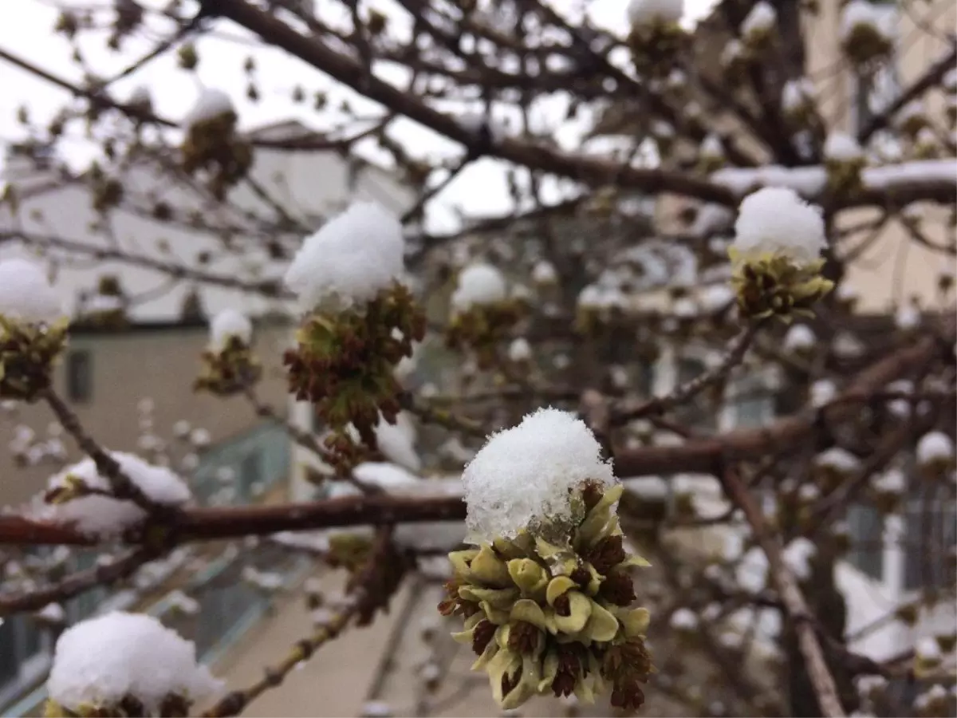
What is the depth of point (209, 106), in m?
0.320
